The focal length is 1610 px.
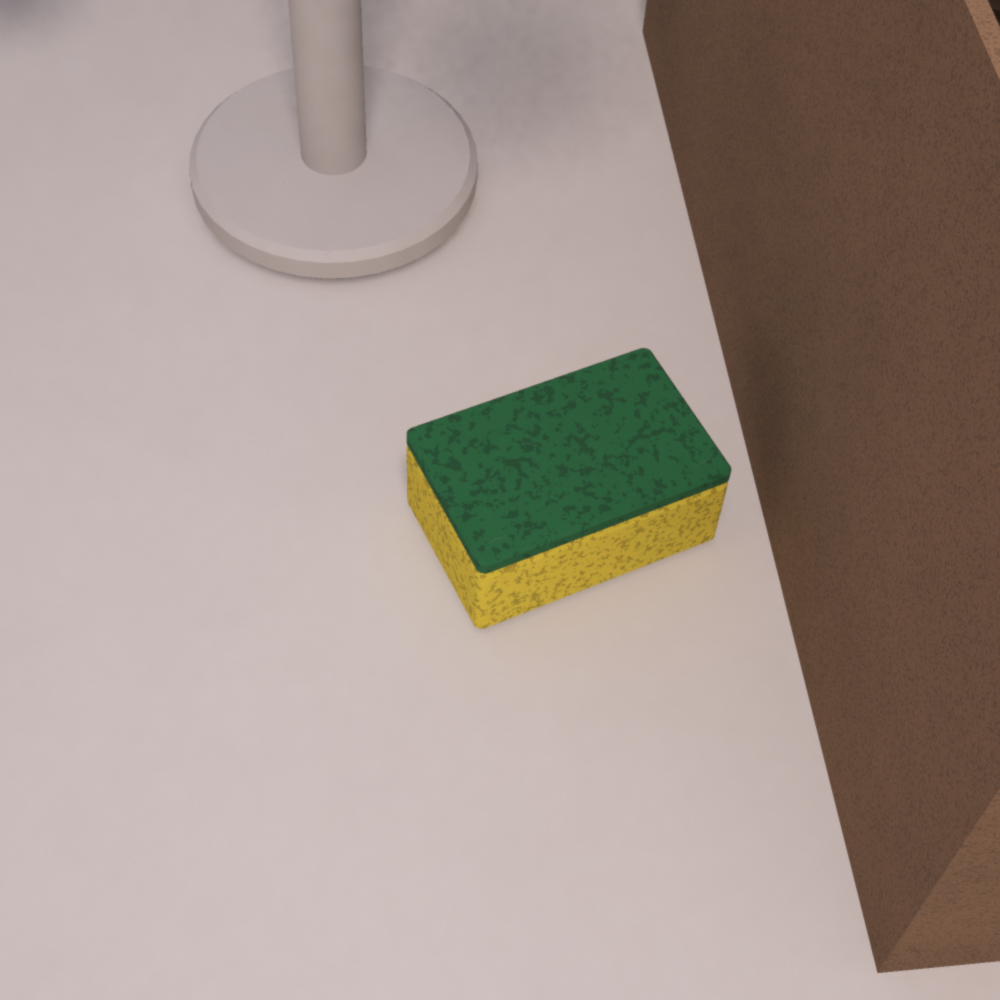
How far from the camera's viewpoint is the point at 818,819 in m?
0.467

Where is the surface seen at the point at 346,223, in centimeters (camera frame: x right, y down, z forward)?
(-5.5, -9.9, 58.0)

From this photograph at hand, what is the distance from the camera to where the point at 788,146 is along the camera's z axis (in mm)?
472

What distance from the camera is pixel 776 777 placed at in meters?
0.474

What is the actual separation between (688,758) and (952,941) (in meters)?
0.091

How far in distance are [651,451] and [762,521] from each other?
0.056 metres

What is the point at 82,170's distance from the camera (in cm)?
61.1

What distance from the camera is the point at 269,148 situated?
0.601m

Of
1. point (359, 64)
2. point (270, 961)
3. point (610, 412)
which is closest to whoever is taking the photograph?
point (270, 961)

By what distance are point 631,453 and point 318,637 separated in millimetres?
111

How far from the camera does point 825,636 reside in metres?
0.468

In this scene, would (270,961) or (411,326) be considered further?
(411,326)

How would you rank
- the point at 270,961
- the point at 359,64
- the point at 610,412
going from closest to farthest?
the point at 270,961 < the point at 610,412 < the point at 359,64

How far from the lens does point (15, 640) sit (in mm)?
491

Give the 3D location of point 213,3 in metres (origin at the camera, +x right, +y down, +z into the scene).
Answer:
(-0.119, -0.207, 0.671)

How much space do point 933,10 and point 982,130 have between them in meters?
0.039

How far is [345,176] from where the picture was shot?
23.40 inches

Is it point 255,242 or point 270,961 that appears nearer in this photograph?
point 270,961

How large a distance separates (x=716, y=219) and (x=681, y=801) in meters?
0.211

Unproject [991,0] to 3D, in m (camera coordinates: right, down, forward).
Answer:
(0.167, -0.170, 0.549)

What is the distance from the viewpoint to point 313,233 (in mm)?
577

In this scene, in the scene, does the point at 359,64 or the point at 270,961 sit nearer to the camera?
the point at 270,961

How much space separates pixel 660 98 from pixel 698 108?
6.7 cm
